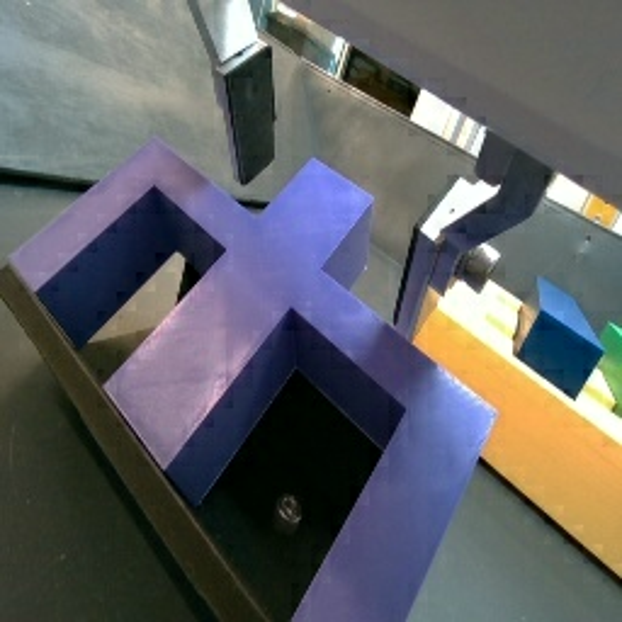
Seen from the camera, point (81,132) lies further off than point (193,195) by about 136 mm.
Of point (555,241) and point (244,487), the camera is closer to point (244,487).
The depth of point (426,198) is 534 mm.
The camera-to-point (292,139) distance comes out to 548 mm.
